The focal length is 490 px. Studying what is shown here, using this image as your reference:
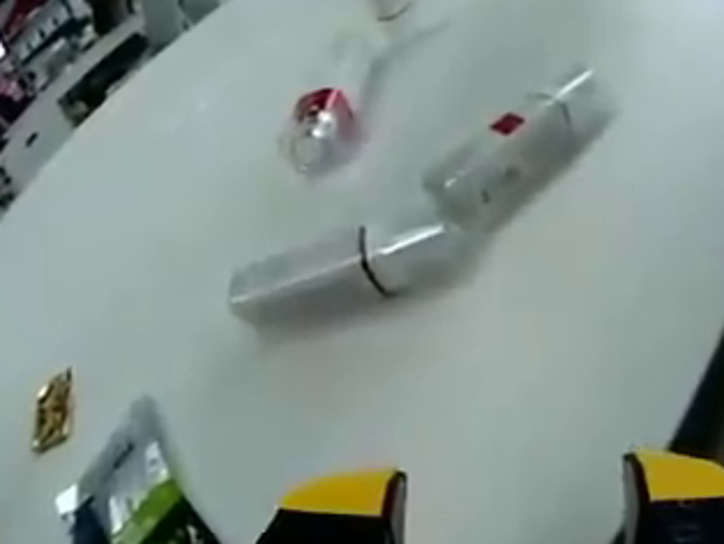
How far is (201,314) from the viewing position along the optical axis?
0.305 metres

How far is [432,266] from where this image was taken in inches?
8.98

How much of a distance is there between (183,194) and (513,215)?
30.8 cm

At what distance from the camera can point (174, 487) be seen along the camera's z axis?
0.755ft

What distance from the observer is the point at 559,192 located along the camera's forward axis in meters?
0.232

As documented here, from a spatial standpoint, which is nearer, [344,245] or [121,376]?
[344,245]

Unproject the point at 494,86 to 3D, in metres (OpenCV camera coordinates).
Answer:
(0.088, -0.130, 0.316)

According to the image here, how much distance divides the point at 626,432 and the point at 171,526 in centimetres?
22.0

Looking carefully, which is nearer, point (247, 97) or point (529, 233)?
point (529, 233)

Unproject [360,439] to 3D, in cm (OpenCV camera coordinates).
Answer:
(-0.4, 7.1, 20.3)

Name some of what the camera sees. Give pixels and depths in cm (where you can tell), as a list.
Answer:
- white table (552, 328): 19.1 cm
- red band (326, 123)
- green packet (137, 515): 23.0 cm
- silver tube (333, 270): 23.1 cm
- red label (508, 123): 23.6 cm

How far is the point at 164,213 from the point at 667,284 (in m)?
0.399

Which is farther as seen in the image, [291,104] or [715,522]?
[291,104]

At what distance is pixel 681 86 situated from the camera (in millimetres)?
239

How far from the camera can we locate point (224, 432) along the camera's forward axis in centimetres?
24.0

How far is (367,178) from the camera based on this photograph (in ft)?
1.018

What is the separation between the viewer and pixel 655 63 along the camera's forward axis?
0.262 meters

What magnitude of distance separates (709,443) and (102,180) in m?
0.676
